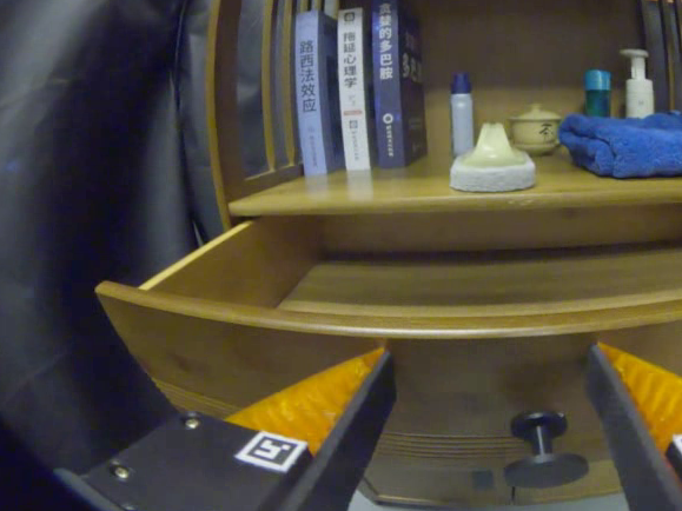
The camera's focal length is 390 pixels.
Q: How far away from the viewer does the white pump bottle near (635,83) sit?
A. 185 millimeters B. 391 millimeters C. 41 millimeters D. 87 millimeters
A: B
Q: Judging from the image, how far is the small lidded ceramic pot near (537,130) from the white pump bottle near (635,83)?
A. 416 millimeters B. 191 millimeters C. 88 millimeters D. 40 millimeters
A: B
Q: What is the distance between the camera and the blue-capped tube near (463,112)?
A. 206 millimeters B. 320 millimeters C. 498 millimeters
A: C
